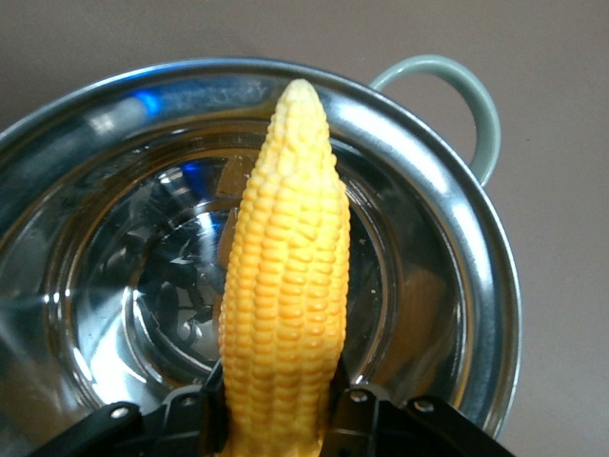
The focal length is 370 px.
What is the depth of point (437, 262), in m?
0.178
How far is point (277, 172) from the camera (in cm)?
11.9
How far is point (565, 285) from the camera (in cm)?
33.7
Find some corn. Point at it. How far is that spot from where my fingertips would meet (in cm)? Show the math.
Where the fingertips would meet: at (282, 364), depth ≈ 16.4 cm
Corn: at (284, 300), depth ≈ 11.7 cm
Ahead = object depth - fingertip depth = 11.7 - 16.4 = -4.7 cm
Right of the fingertips ≈ 0.4 cm
Down from the fingertips ≈ -3.8 cm
Total distance = √(ahead² + right² + down²) = √((-4.7)² + 0.4² + (-3.8)²) = 6.1 cm
